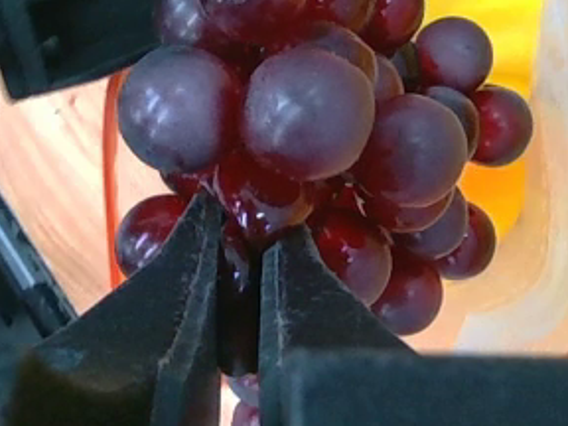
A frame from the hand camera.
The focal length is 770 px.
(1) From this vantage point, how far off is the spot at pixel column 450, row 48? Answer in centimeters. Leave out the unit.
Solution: 16.0
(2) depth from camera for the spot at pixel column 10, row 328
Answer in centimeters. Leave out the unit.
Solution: 52.5
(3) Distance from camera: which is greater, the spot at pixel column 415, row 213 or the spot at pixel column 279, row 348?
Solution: spot at pixel column 415, row 213
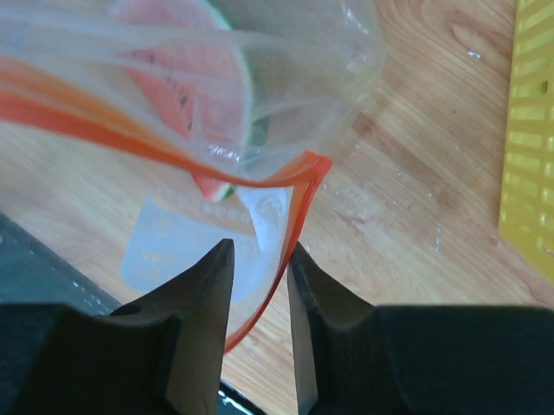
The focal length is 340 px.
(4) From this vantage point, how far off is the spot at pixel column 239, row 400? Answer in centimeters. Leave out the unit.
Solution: 33.2
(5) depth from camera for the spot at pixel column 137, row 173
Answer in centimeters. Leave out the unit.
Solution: 29.0
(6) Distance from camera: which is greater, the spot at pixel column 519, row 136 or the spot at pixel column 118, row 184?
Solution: spot at pixel column 118, row 184
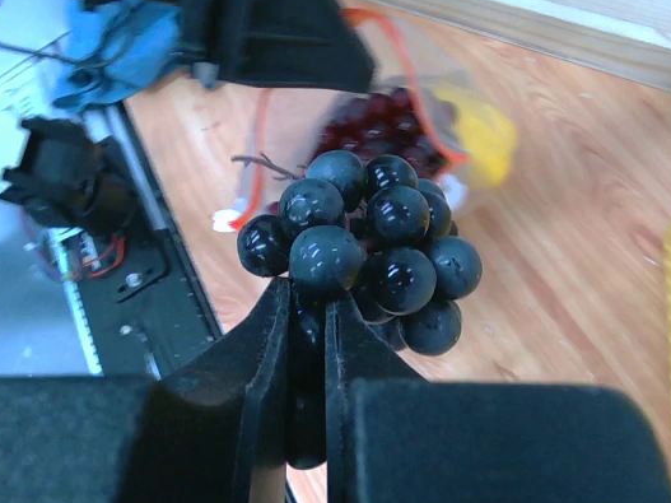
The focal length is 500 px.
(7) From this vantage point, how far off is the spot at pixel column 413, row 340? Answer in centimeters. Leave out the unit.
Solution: 15.9
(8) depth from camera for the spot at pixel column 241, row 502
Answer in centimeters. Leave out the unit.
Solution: 6.2
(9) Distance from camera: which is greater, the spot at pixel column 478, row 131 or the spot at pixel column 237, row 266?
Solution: spot at pixel column 237, row 266
